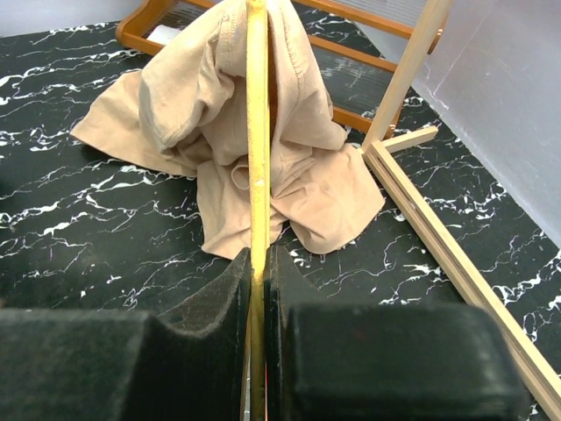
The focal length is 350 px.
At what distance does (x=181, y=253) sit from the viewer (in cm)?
42.3

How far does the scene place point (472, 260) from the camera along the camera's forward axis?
0.465 metres

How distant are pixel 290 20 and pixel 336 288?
29.6 centimetres

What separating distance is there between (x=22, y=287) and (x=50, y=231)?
0.072 metres

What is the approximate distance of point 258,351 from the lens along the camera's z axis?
0.356ft

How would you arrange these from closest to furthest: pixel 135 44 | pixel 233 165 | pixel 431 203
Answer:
1. pixel 233 165
2. pixel 431 203
3. pixel 135 44

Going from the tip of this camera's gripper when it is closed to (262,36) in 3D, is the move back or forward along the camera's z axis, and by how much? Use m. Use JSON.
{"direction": "back", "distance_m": 0.032}

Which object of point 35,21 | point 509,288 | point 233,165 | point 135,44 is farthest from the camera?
point 35,21

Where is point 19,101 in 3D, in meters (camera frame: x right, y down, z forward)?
(-0.398, -0.171, 0.519)

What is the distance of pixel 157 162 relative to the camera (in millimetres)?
477

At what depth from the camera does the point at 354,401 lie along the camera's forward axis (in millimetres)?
28

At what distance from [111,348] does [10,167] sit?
1.823 feet

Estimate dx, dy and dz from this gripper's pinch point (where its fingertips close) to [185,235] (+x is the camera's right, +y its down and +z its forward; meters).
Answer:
(-0.113, 0.011, 0.287)

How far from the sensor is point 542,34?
0.455 m

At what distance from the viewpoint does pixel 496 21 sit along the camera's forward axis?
19.71 inches

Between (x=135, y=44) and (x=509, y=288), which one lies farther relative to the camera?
(x=135, y=44)

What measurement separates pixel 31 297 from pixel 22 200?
136 millimetres

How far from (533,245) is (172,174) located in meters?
0.522

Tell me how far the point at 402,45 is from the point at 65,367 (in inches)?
29.49

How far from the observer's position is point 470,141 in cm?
58.0

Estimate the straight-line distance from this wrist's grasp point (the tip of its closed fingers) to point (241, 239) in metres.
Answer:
0.267

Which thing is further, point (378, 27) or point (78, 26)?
point (78, 26)

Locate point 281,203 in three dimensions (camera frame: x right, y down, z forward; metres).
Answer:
(0.001, -0.012, 0.430)

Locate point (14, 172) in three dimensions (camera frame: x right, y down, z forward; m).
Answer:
(-0.356, -0.055, 0.455)

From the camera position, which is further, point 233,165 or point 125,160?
point 125,160

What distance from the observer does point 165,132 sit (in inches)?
11.72

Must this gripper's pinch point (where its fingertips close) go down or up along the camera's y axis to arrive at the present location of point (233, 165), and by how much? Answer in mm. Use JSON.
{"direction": "up", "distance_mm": 74}
